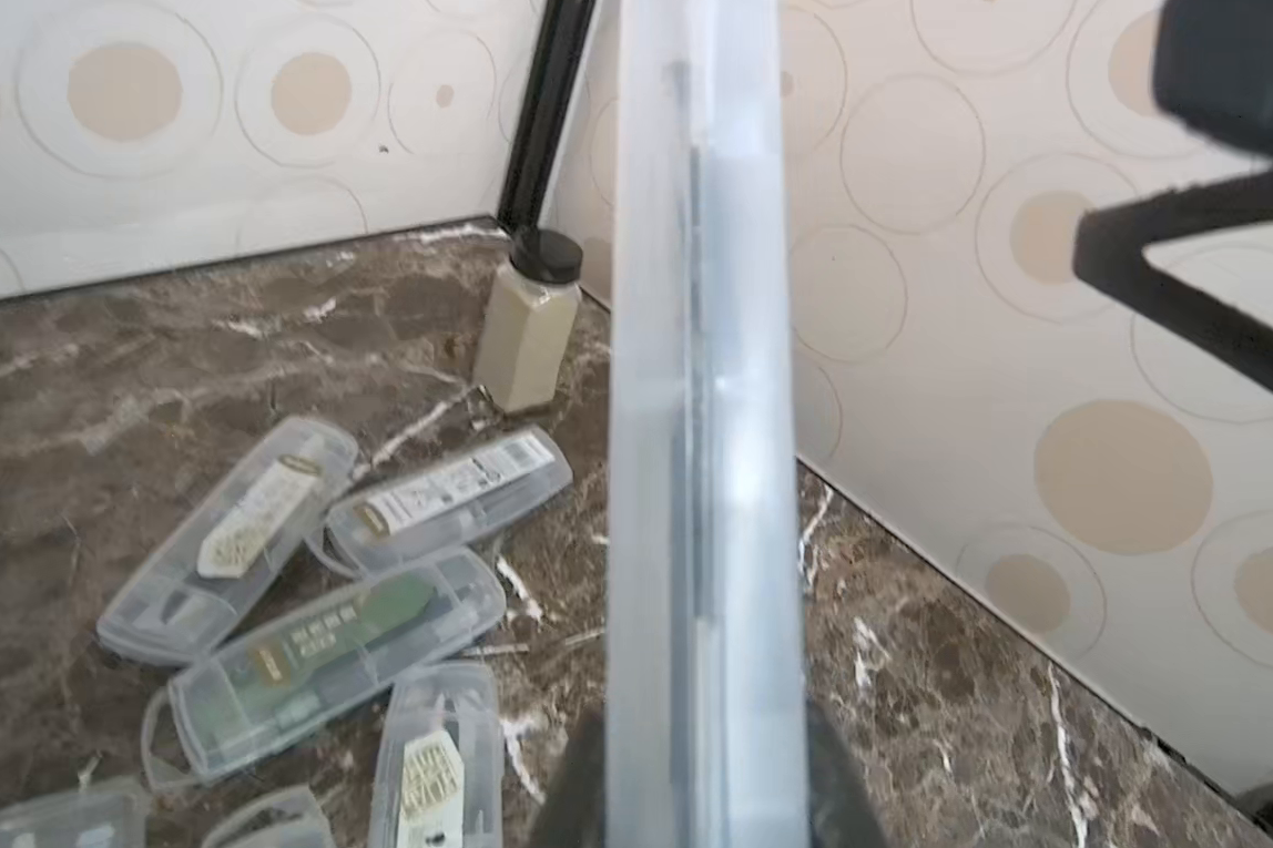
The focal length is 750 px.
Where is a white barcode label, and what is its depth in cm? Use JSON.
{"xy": [437, 491], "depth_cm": 38.2}
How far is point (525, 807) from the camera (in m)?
0.299
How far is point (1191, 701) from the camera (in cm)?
50.4
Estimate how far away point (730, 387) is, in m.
0.073
